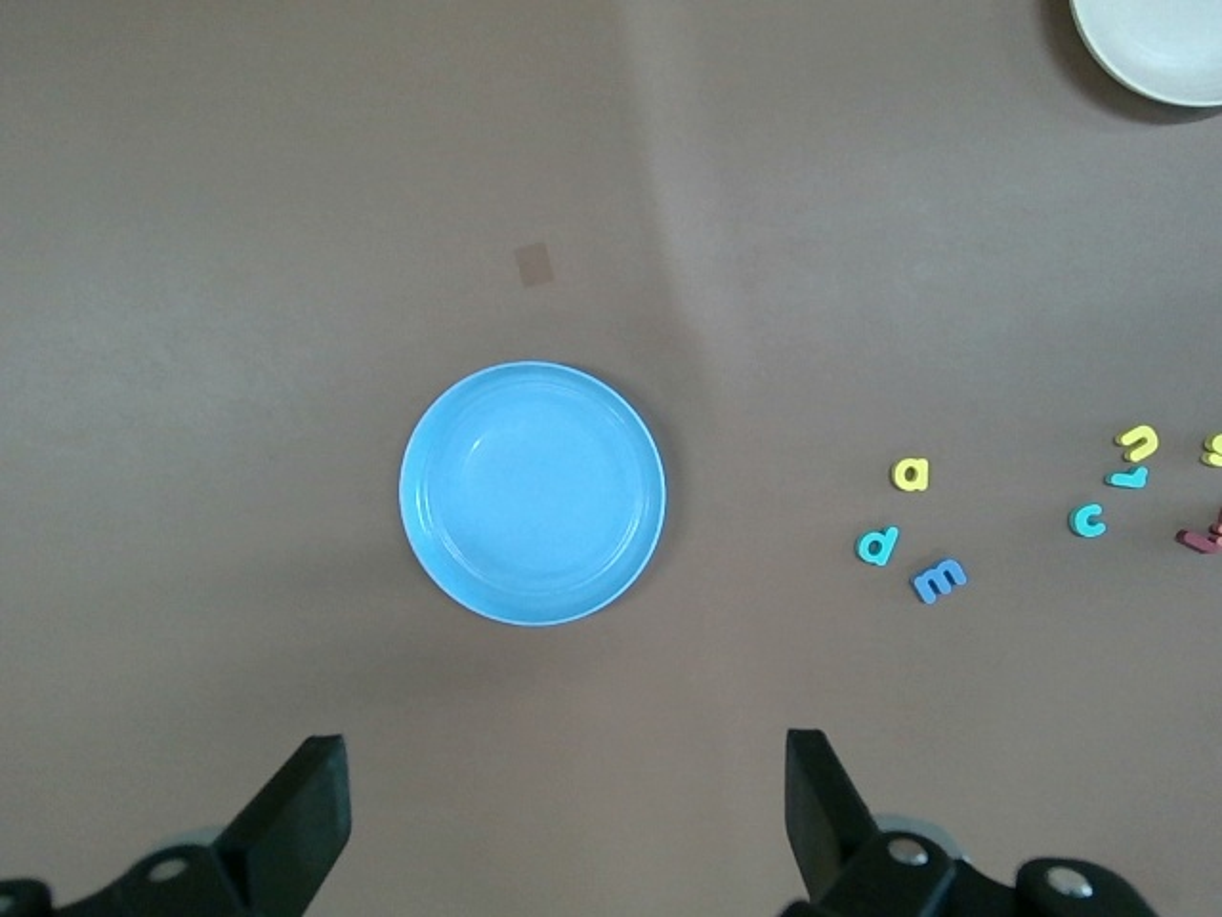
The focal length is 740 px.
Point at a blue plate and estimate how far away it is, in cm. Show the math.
Location: (531, 482)
Endpoints: (438, 399), (626, 587)
Size in pixels = √((626 − 438)² + (587 − 399)²) = 266 px
Real size ≈ 19.8 cm
Distance = focal length × real size ÷ size in pixels = 740 × 19.8 ÷ 266 = 55.1 cm
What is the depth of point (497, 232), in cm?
55.4
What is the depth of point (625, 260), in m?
0.554
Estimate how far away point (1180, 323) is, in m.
0.548
